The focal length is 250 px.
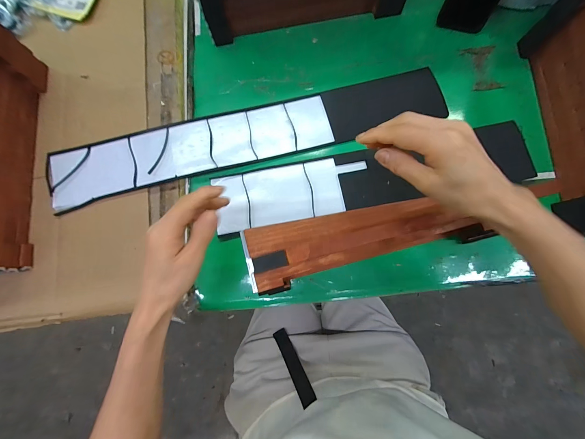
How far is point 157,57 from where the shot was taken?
0.46 meters

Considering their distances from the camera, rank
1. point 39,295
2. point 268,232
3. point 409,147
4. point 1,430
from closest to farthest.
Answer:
point 409,147
point 268,232
point 39,295
point 1,430

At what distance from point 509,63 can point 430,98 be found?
0.16 metres

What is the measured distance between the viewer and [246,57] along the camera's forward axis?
455 mm

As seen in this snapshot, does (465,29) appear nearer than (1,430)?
Yes

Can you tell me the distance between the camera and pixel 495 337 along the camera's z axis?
93.5 cm

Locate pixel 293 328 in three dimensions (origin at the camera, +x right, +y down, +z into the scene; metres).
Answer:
(0.001, 0.219, 0.510)

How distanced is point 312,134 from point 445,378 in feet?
3.44

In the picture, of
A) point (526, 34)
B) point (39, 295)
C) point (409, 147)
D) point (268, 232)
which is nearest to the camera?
point (409, 147)

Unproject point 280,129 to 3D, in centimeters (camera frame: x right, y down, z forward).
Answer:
(-2.0, -14.8, 41.7)

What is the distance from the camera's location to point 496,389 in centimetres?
93.4

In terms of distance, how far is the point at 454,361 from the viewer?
37.87 inches

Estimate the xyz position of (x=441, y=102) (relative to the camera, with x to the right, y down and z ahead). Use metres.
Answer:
(0.246, -0.193, 0.418)

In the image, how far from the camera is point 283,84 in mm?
437

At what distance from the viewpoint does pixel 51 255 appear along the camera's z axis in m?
0.38

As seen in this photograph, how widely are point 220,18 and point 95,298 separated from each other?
47.7 cm

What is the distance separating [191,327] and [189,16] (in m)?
0.98

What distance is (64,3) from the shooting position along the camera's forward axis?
456mm

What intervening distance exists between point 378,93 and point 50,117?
0.55m

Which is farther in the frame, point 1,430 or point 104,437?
point 1,430

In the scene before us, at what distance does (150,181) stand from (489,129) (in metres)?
0.55

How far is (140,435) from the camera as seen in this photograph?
0.23 metres

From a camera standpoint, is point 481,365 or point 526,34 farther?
point 481,365
